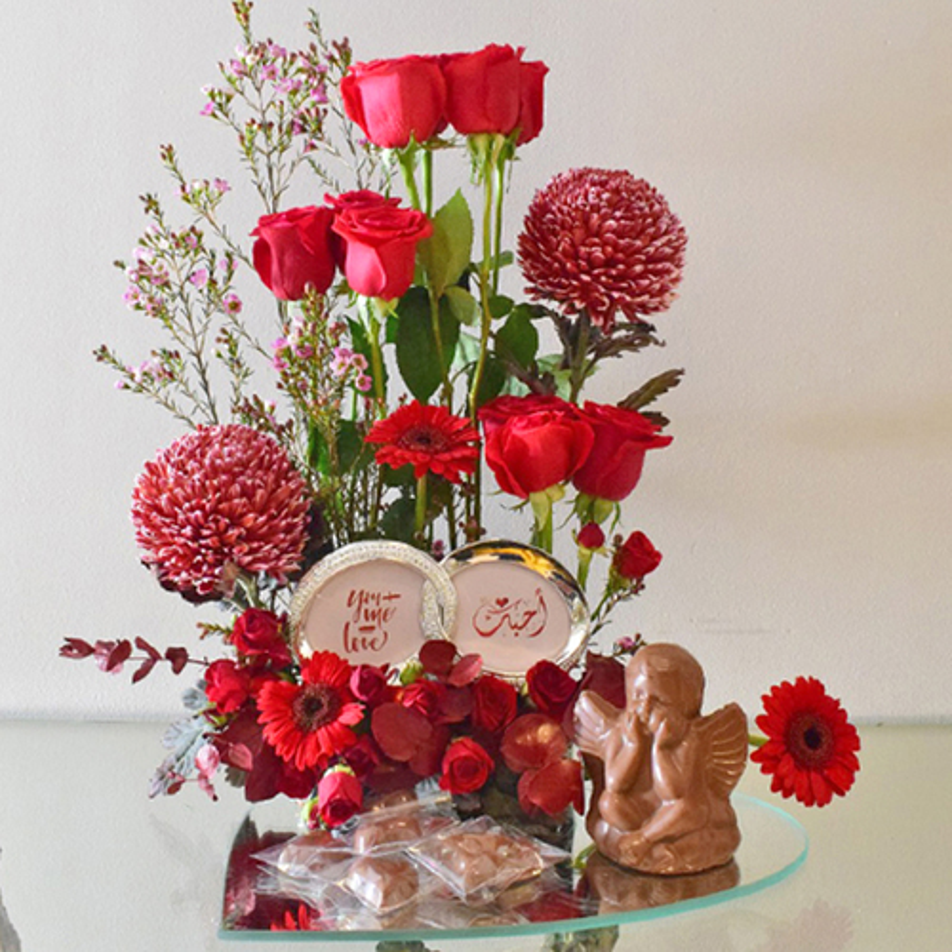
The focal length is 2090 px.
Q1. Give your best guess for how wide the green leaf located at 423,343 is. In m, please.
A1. 0.05

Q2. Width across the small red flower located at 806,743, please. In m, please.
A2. 0.09

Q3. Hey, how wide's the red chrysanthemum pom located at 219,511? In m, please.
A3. 0.12

